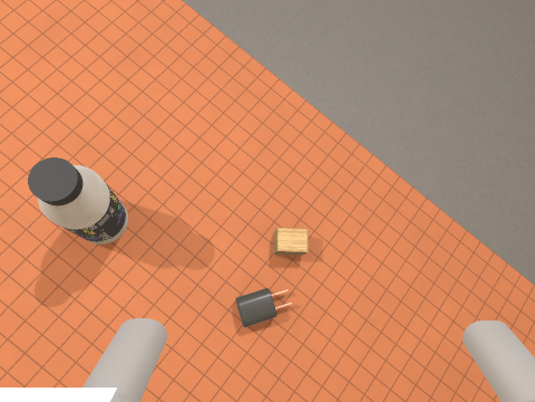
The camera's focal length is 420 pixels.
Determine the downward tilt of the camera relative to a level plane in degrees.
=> approximately 74°
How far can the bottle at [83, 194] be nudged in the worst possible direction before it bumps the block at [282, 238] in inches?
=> approximately 5.6 inches
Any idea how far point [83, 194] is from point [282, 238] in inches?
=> approximately 7.1 inches
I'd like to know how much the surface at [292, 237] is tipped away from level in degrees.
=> approximately 0°
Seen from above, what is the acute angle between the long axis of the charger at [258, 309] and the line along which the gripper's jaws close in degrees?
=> approximately 18°
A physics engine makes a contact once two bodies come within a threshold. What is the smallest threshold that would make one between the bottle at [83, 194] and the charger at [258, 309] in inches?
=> approximately 4.9 inches
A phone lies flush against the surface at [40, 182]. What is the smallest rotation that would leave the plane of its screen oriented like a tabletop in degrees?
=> approximately 0°
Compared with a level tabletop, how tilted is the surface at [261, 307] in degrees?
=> approximately 1°
